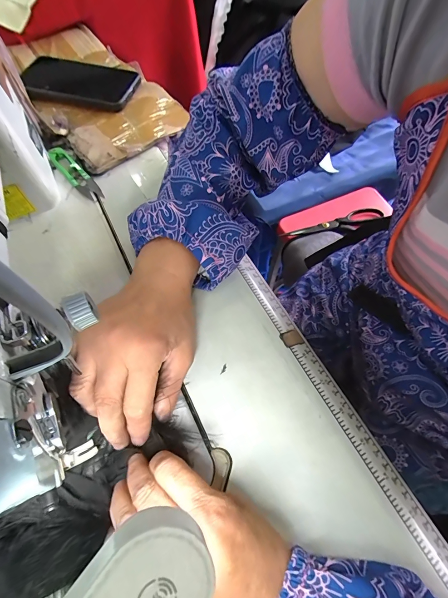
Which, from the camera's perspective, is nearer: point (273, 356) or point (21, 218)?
point (273, 356)

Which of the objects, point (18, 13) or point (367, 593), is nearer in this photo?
point (367, 593)

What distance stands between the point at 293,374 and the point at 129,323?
137mm

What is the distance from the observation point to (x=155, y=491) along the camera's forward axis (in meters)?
0.170

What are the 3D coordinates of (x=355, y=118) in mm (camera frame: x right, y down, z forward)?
(104, -143, 252)

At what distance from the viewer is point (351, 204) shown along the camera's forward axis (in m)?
0.729

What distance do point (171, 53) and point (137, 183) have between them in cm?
47.8

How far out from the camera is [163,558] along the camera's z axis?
75 mm

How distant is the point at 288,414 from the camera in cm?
23.5

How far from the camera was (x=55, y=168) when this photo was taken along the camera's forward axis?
1.219 feet

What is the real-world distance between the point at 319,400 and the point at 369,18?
10.00 inches

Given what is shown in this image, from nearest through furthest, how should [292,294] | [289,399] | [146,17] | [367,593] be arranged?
[367,593], [289,399], [292,294], [146,17]

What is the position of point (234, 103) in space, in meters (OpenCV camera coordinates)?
(0.009, -0.174, 0.279)

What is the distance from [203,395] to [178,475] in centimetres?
7.5

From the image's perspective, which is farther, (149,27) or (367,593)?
(149,27)

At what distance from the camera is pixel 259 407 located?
0.239m

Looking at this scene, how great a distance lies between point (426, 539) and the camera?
0.203 meters

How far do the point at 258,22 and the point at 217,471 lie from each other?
988 mm

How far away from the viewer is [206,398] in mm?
242

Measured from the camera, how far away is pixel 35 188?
12.50 inches

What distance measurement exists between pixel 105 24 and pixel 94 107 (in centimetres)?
25.5

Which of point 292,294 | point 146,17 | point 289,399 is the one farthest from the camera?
point 146,17

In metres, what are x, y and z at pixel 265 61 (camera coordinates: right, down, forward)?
(0.034, -0.197, 0.262)
